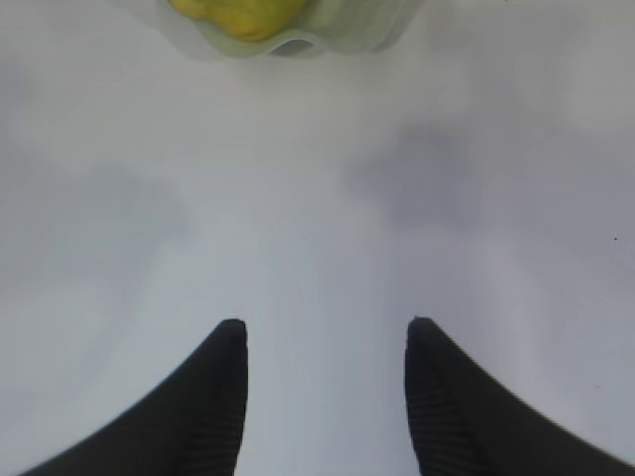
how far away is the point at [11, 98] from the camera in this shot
Approx. 32.3 cm.
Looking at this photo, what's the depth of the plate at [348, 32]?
Approx. 33.5 cm.
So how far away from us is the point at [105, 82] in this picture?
Approx. 32.7 cm.
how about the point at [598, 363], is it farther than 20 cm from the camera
Yes.
